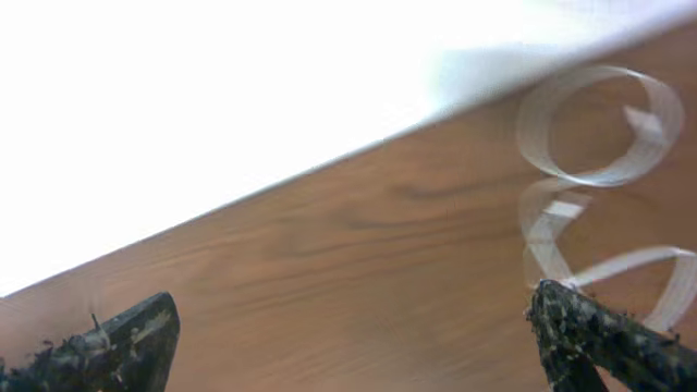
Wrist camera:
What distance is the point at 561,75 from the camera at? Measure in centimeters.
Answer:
about 36.9 centimeters
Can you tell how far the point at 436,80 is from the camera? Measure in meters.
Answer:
about 0.365 meters
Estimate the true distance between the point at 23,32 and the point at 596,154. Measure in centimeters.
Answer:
about 47.4 centimeters
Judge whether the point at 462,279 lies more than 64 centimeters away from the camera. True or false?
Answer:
false
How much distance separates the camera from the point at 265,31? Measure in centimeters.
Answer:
about 27.7 centimeters
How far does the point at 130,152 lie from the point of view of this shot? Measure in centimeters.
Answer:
about 37.5 centimeters
